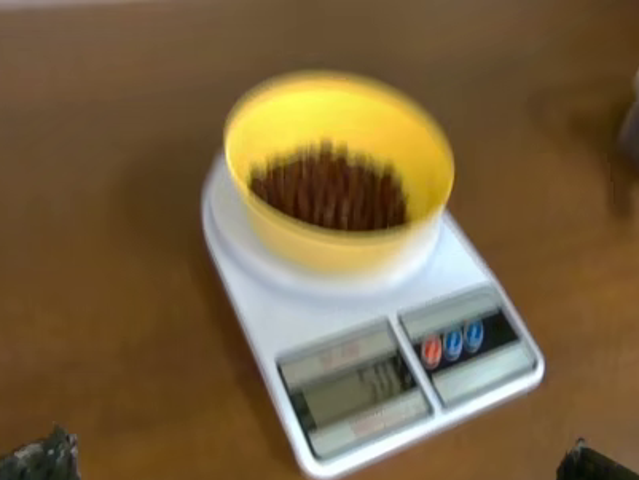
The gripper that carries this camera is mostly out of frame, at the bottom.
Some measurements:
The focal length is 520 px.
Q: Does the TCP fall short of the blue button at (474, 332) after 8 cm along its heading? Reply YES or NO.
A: YES
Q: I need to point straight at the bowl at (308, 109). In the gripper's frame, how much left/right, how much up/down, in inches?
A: left by 0.4 in, up by 1.3 in
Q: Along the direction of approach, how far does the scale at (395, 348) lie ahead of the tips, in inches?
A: approximately 6.6 in
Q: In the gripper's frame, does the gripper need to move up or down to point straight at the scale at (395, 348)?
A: down
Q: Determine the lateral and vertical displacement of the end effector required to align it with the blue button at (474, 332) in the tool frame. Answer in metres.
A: right by 0.086 m, down by 0.081 m
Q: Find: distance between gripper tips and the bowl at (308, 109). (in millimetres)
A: approximately 254 mm
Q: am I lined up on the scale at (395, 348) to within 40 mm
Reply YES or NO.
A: NO
